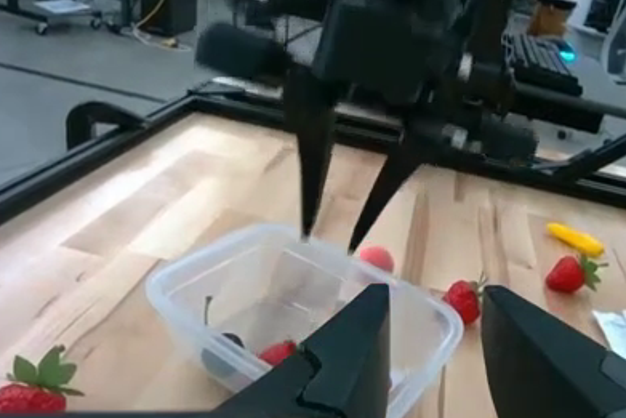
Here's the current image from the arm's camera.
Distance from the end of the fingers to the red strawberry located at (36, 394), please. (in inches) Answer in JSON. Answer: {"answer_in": 10.4}
